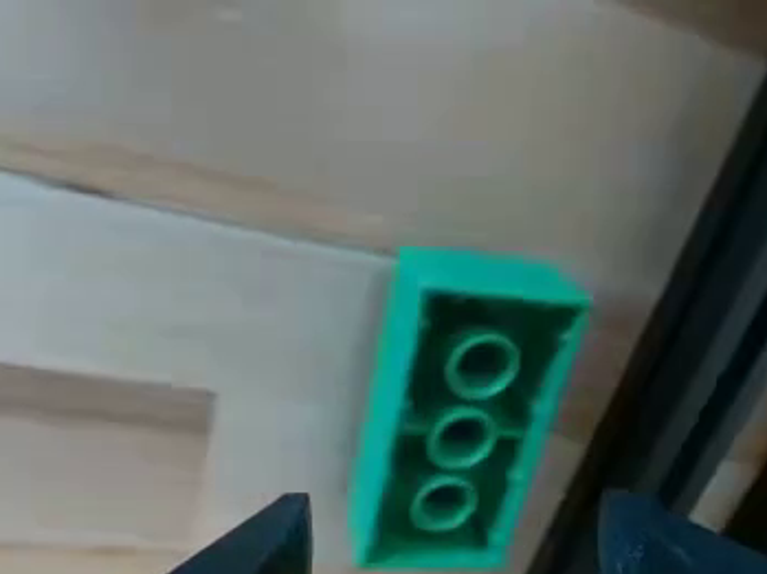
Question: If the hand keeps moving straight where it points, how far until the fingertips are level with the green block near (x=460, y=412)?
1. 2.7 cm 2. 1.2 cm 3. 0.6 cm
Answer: 1. 2.7 cm

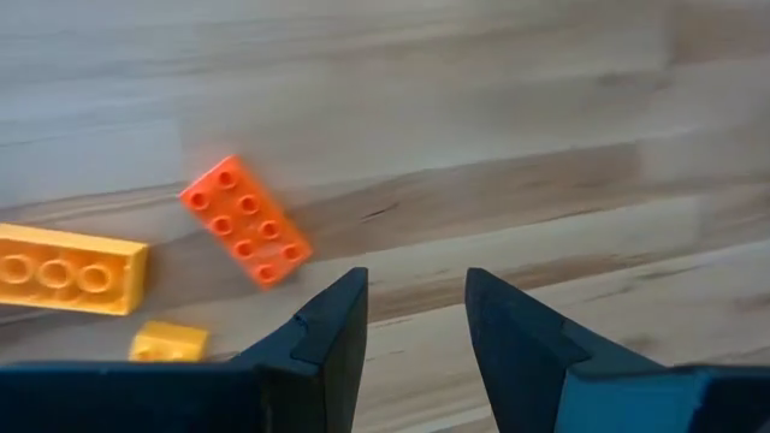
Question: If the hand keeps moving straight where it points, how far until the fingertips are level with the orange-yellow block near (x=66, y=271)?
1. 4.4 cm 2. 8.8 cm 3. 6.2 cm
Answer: 3. 6.2 cm

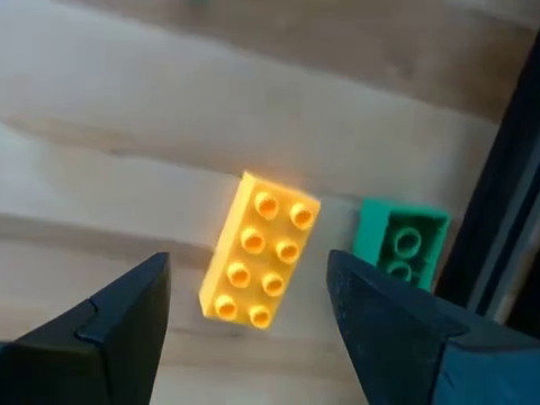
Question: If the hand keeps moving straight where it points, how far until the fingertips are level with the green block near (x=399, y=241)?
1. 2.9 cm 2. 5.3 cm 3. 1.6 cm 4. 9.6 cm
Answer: 2. 5.3 cm

